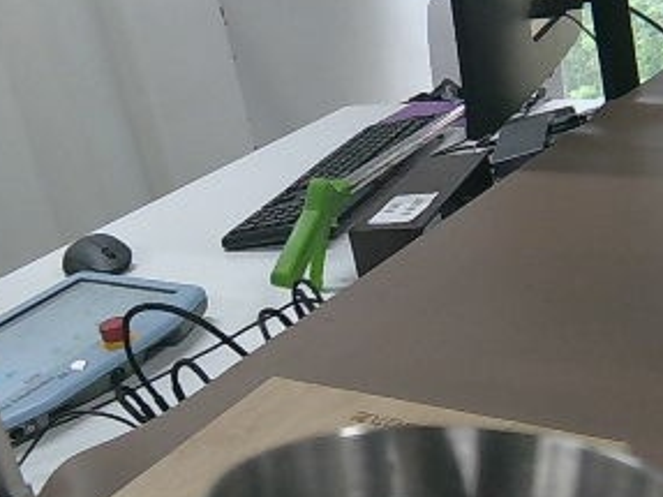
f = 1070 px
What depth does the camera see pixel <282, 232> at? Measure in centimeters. approx. 125.2 cm
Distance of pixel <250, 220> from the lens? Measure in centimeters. approx. 132.1 cm
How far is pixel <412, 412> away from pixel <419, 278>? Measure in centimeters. approx. 23.8 cm
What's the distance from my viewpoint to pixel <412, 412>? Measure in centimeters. approx. 59.1 cm
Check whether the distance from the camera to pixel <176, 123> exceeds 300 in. nope
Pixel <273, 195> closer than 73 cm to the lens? nope
